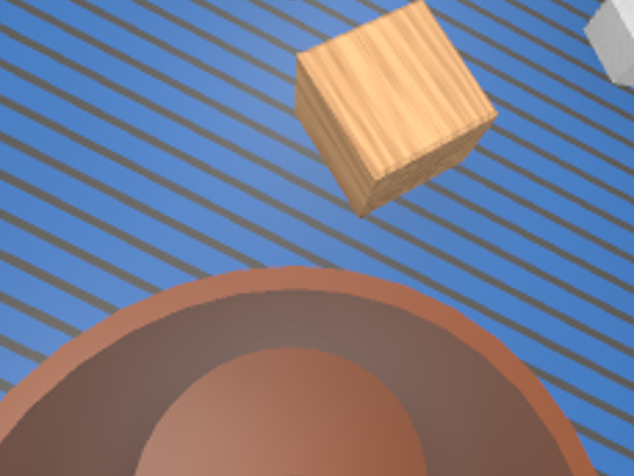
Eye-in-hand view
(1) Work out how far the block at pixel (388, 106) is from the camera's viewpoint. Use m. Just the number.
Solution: 0.165
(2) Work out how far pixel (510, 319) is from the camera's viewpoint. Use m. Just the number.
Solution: 0.193
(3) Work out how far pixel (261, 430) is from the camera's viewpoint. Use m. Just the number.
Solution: 0.180
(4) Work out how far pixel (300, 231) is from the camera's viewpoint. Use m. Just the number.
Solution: 0.197
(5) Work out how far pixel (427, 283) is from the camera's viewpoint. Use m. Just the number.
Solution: 0.195
